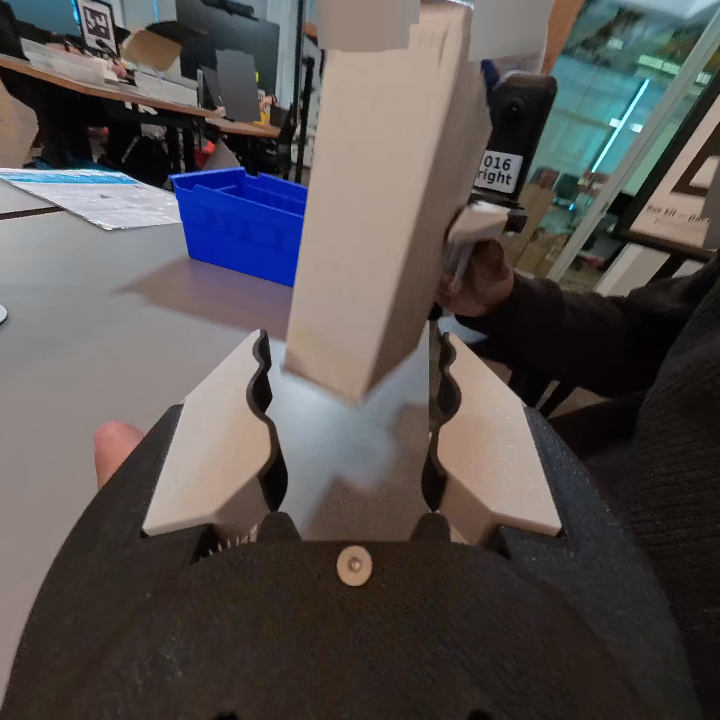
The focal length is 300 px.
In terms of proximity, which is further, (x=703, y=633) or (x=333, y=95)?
(x=703, y=633)

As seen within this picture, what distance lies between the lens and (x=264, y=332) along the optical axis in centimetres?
12.9

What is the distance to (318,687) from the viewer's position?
0.126 ft

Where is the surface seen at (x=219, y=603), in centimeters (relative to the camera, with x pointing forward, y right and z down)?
(4.6, -2.1, 3.7)

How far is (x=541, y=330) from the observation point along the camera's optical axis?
0.357m

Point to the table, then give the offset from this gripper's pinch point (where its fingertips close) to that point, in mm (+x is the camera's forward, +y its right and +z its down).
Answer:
[86, 319], offset (133, -259, -24)

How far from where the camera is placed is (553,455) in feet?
0.243

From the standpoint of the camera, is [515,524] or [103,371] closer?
[515,524]

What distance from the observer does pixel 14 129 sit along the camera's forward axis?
1747 mm

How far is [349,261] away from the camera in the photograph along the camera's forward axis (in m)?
0.133

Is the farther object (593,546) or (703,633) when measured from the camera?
(703,633)

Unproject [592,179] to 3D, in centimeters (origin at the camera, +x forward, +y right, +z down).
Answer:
(433.1, 333.6, -259.4)

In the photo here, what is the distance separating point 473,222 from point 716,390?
0.638 ft

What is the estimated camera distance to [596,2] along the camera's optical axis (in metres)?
3.276

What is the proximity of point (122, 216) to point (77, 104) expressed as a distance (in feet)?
8.036

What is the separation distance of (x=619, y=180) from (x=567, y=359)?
381.1 centimetres

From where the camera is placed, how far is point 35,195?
0.467 metres

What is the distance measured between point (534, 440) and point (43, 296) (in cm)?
42.5
